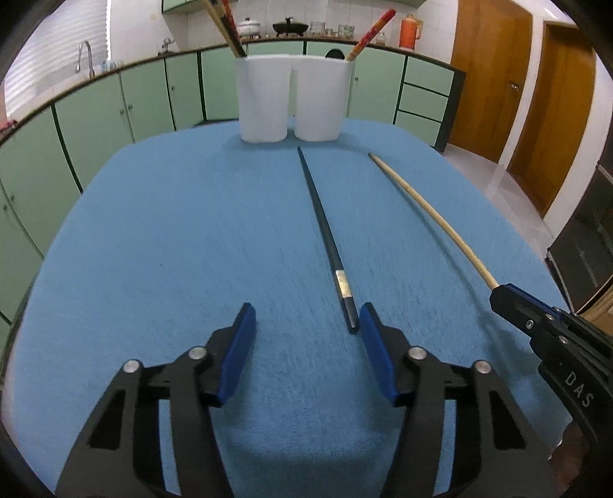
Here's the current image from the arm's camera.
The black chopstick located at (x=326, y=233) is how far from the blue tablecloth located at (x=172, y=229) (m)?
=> 0.127m.
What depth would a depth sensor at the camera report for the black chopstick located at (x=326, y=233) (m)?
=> 0.174m.
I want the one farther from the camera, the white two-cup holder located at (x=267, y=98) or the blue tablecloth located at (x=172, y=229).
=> The white two-cup holder.
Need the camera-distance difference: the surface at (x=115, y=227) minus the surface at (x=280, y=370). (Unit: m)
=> 0.064m.
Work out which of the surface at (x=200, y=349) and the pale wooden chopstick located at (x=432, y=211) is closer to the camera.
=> The surface at (x=200, y=349).
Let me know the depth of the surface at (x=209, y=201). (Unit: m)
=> 0.200m.
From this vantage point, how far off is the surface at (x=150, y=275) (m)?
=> 0.143m.
